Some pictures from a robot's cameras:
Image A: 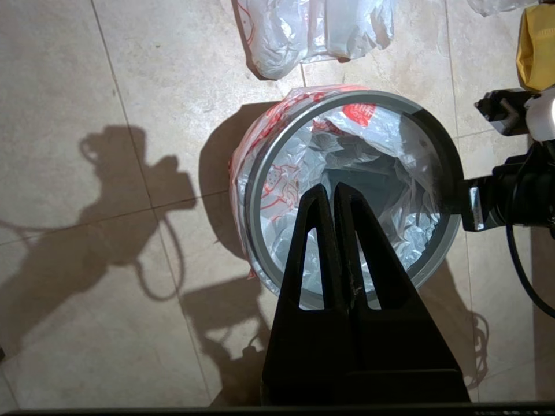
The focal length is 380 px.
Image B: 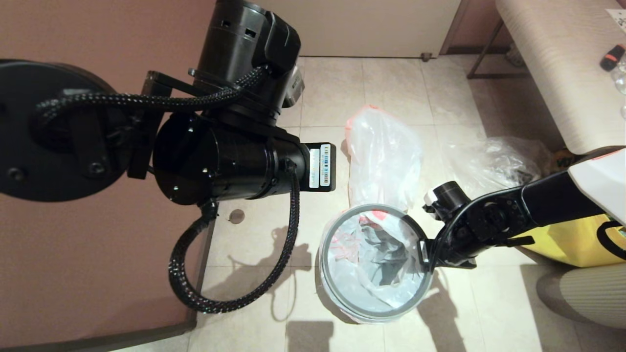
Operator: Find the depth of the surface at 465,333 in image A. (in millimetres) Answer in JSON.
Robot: {"estimate_mm": 879}
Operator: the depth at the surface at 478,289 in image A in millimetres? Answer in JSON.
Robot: {"estimate_mm": 860}
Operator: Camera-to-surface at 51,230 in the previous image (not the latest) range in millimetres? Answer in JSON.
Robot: {"estimate_mm": 651}
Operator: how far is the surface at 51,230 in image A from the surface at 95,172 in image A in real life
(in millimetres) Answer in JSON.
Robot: {"estimate_mm": 124}
